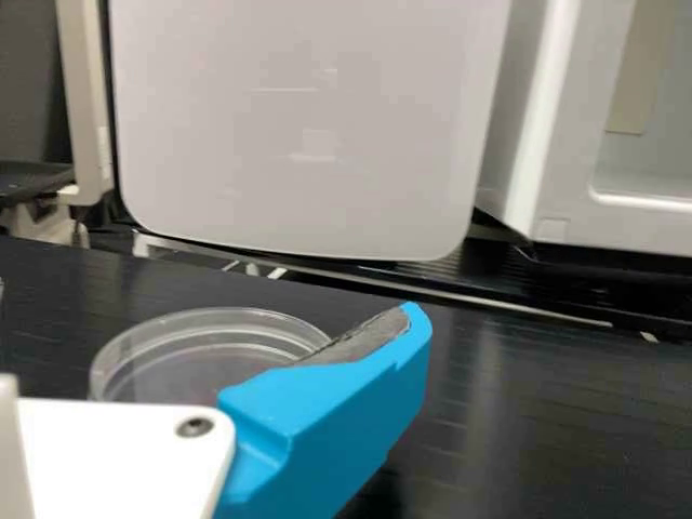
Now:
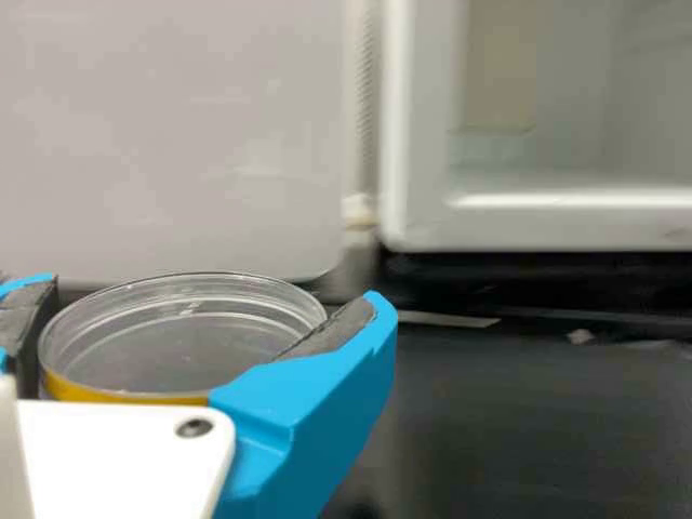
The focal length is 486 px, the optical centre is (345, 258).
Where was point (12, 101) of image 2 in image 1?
[189, 66]
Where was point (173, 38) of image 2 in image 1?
[347, 18]
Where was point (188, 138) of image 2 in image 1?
[346, 115]
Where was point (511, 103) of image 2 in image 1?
[638, 107]
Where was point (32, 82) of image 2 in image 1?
[210, 51]
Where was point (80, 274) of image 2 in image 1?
[226, 233]
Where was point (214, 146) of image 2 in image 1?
[369, 124]
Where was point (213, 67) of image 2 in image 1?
[381, 48]
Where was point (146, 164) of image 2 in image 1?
[303, 137]
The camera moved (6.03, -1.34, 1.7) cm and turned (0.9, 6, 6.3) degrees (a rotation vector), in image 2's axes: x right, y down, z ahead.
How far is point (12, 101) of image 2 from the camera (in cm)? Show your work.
Same point in image 1: (189, 66)
Lens distortion: small
With the camera's turn undone = (189, 66) rotated by (-0.9, -6, -6.3) degrees = (111, 89)
Shift in x = 111 - 12 = 99 px
Pixels from centre = 111 - 345 = -234 px
Depth = (focal length · move right - pixels from centre · move ahead) / shift = (486 · 6.03 - (-234) · 1.7) / 99 = (2930.58 - (-397.8)) / 99 = 3328.38 / 99 = 33.6 cm
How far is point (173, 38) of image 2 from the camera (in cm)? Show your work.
Same point in image 1: (347, 18)
Lens distortion: small
With the camera's turn undone = (347, 18) rotated by (-0.9, -6, -6.3) degrees = (270, 30)
Shift in x = 270 - 173 = 97 px
Pixels from centre = 270 - 345 = -75 px
Depth = (focal length · move right - pixels from centre · move ahead) / shift = (486 · 6.03 - (-75) · 1.7) / 97 = (2930.58 - (-127.5)) / 97 = 3058.08 / 97 = 31.5 cm
